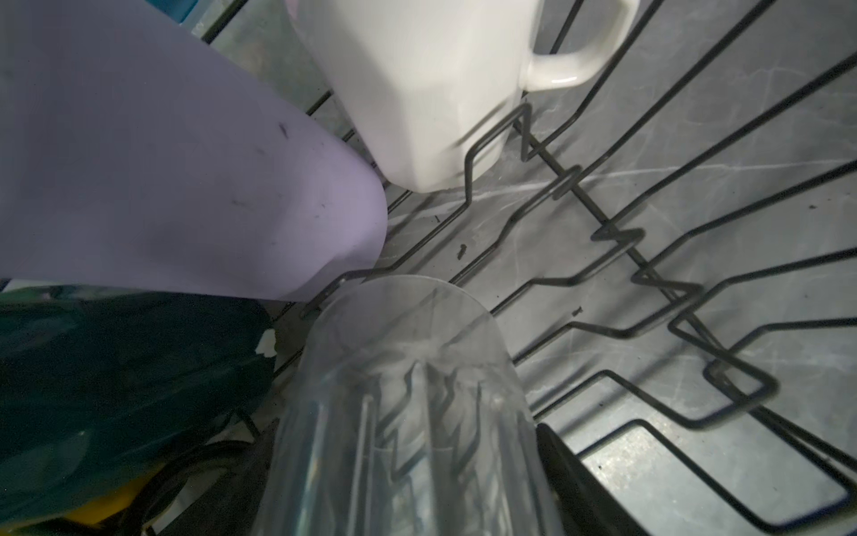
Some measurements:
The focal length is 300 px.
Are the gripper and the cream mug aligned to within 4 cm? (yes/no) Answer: No.
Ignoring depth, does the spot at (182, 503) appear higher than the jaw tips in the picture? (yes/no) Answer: No.
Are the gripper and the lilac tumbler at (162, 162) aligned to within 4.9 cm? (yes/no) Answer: No.
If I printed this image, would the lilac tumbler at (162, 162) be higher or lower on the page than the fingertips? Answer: Higher.
